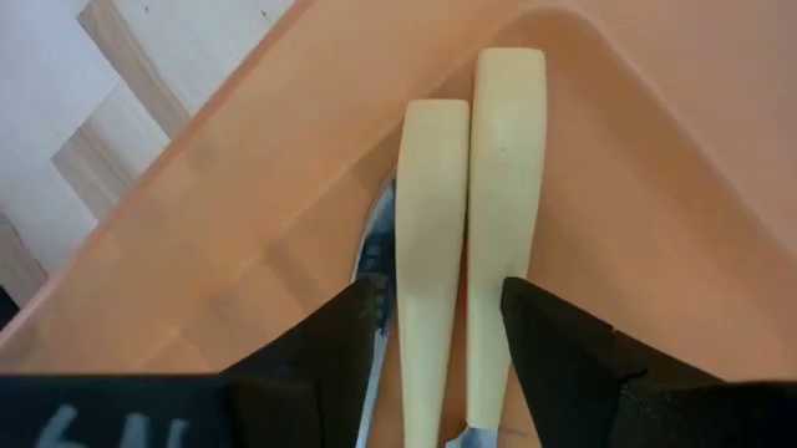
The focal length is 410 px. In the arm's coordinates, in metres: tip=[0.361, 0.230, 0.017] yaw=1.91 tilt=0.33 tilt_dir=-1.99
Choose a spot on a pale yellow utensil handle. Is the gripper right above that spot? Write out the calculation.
Pale yellow utensil handle: at (507, 132)
Spot straight below the gripper: (443, 294)
Gap right in the picture ~ 0.015 m
Gap up in the picture ~ 0.042 m
Picture right, in the arm's axes = (cos(yaw), sin(yaw)) = (cos(1.91), sin(1.91)) = (-0.333, 0.943)
Picture up, in the arm's axes = (-sin(yaw), cos(yaw)) = (-0.943, -0.333)
Move = gap right * picture right + gap up * picture up = 0.015 * (-0.333, 0.943) + 0.042 * (-0.943, -0.333) = (-0.045, 0.000) m
Goal = tip + move = (0.361, 0.230) + (-0.045, 0.000) = (0.316, 0.230) m
Distance to move = sqrt((-0.045)**2 + 0.000**2) = 0.045 m
Lined up (within 0.02 m)? 0.045 >= 0.02, so no
